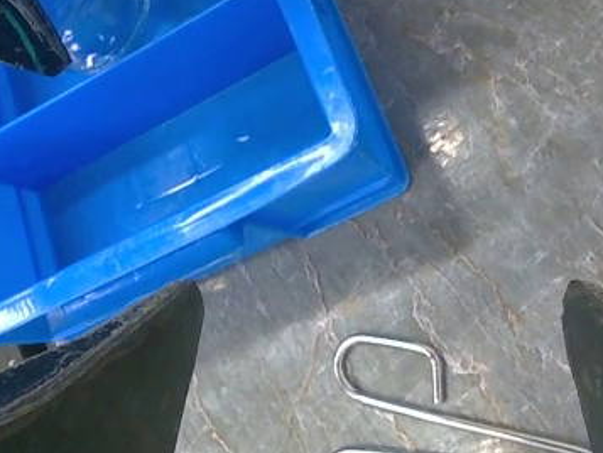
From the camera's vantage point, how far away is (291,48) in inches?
12.48

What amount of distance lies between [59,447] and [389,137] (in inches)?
8.49

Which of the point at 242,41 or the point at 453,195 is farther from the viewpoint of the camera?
the point at 242,41

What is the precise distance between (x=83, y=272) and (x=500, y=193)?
0.543 feet

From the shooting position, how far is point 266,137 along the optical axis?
1.041 ft

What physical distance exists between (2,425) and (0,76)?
34.5 centimetres

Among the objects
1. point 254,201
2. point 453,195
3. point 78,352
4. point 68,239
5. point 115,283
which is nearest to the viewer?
point 78,352

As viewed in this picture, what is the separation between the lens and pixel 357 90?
0.725 ft

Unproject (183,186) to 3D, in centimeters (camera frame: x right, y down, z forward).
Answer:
(-5.7, -1.9, 33.3)

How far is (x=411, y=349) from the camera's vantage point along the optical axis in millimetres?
273

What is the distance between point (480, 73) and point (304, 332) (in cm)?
13.9

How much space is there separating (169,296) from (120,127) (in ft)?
0.715

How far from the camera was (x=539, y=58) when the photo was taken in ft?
0.891

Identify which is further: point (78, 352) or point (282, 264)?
point (282, 264)

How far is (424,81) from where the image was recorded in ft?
0.957

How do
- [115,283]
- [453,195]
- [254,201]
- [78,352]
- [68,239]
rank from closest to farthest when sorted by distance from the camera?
1. [78,352]
2. [254,201]
3. [115,283]
4. [453,195]
5. [68,239]

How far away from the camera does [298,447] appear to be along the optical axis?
0.961 ft

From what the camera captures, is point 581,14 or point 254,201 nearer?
point 254,201

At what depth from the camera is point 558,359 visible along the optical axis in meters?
0.253

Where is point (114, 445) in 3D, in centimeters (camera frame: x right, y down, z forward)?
(-2.9, 3.4, 10.8)

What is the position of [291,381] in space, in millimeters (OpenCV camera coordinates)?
(-4, 69, 298)

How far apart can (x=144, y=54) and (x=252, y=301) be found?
0.119m

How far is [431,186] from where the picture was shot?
0.932 feet
